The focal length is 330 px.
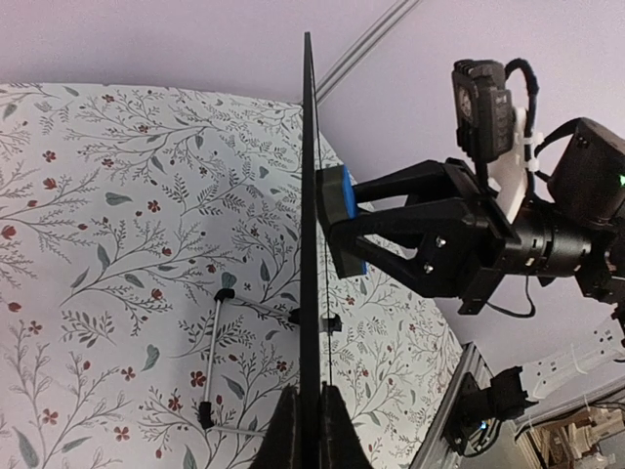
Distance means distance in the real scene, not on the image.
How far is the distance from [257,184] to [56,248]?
31.3cm

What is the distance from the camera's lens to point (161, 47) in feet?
1.410

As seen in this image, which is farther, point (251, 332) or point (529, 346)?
point (529, 346)

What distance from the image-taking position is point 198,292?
1.115ft

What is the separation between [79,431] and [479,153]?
0.341m

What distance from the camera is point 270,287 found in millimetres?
412

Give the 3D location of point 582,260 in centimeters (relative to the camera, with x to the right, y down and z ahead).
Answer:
(21.5, 2.4, 20.1)

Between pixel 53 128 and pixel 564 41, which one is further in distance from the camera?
pixel 564 41

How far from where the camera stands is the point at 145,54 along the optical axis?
1.386ft

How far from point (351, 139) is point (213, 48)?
1.325 ft

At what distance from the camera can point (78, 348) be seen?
22.5cm

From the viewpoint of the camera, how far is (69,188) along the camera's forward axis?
11.52 inches

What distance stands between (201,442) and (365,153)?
0.685 m

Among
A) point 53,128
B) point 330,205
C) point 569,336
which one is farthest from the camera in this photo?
point 569,336

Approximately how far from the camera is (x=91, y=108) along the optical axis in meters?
0.360

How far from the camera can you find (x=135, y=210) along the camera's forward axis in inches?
13.34

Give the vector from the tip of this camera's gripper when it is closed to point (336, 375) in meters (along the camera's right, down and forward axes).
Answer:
(0.034, 0.135, 0.305)

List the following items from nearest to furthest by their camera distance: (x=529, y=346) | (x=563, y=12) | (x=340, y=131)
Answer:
(x=563, y=12) < (x=529, y=346) < (x=340, y=131)

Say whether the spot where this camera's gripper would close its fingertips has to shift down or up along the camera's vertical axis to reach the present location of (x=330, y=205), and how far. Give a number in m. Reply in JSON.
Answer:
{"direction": "up", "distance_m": 0.065}

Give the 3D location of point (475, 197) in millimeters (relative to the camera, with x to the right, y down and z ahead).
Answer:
(100, -20, 184)

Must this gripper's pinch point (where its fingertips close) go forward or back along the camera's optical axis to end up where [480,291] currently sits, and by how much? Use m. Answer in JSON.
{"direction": "forward", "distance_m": 0.087}

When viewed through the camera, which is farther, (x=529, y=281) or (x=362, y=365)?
(x=529, y=281)

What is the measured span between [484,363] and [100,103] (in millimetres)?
925

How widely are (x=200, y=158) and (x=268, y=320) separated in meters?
0.247

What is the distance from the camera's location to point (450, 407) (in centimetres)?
51.0

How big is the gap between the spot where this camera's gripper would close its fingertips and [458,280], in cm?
13.4

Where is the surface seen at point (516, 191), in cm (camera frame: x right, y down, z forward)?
(11.9, -2.2, 16.6)
